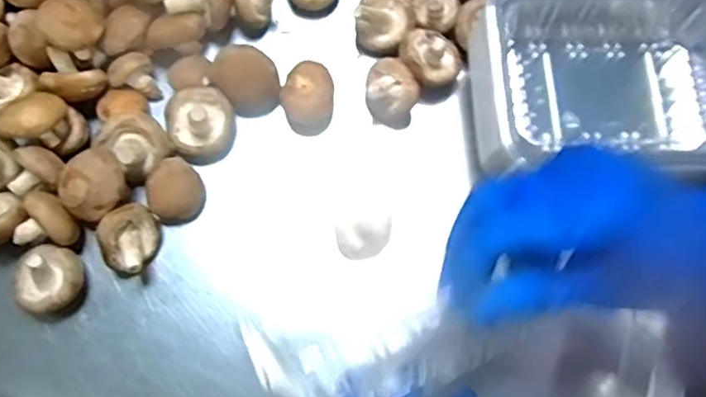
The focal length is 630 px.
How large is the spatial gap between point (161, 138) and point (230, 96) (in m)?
0.061

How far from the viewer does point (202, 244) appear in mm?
483

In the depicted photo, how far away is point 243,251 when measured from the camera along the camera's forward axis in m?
0.489

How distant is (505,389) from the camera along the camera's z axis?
47.2cm

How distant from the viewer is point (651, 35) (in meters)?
0.479

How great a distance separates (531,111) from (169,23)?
280 mm

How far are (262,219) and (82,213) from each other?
134 mm

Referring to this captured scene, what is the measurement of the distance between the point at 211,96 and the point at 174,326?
17.2 cm

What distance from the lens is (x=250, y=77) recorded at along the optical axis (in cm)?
47.0

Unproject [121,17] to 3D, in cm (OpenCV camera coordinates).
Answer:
(-17.7, -13.9, 46.9)

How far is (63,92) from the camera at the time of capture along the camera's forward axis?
1.505 feet

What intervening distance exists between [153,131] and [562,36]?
0.314 meters

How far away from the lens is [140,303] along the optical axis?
46.3 cm

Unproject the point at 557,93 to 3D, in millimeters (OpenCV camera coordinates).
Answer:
(146, -77, 455)

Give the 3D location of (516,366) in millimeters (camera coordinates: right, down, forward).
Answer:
(118, 122, 471)

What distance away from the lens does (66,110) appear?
1.542ft

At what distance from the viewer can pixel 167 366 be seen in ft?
1.490

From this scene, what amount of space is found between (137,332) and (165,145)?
0.138 m
